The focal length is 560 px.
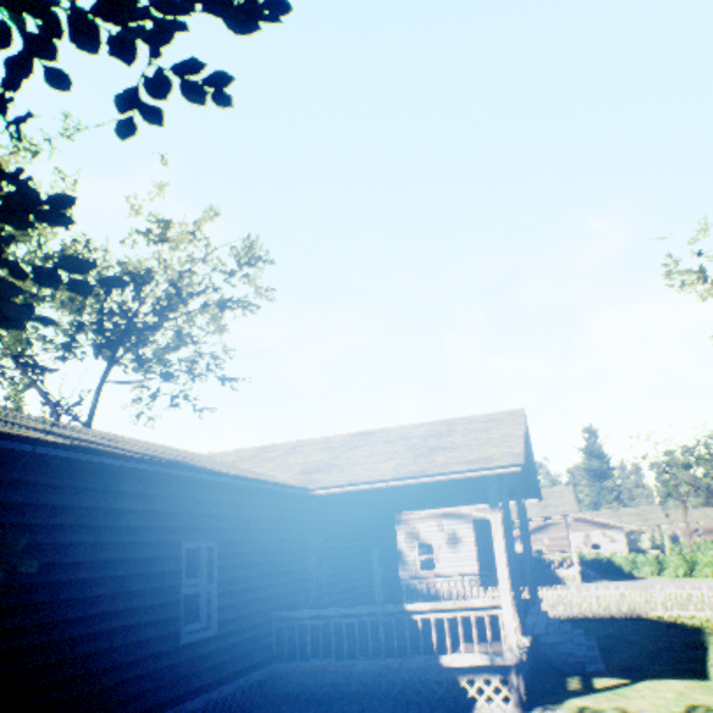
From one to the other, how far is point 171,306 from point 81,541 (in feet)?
76.7

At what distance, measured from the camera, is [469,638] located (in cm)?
1243

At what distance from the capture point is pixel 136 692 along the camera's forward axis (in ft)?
25.7

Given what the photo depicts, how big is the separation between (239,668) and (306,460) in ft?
17.3

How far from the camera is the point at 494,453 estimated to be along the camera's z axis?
36.8ft

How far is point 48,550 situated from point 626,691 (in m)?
10.7

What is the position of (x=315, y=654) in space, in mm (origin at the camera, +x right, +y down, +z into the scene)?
(-915, 6803, 12351)

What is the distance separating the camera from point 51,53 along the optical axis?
1987mm

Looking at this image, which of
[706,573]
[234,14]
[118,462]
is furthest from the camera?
[706,573]

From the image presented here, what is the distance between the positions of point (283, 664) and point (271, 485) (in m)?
4.03

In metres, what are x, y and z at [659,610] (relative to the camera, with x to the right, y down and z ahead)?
(12.00, 10.11, 20.73)

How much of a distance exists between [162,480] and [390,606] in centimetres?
510

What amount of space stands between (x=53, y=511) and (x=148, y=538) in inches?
70.4

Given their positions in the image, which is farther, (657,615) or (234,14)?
(657,615)

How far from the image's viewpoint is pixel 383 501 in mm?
15997

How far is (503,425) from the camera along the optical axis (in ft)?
45.8

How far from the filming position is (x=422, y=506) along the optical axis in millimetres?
19382

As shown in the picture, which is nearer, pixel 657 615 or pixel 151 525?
pixel 151 525

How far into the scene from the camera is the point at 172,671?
8580mm

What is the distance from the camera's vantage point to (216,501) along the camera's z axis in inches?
415

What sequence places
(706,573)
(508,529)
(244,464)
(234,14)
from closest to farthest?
(234,14) < (508,529) < (244,464) < (706,573)

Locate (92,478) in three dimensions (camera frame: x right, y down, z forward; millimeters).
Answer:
(-3620, 1733, 7922)

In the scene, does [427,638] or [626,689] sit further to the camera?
[427,638]
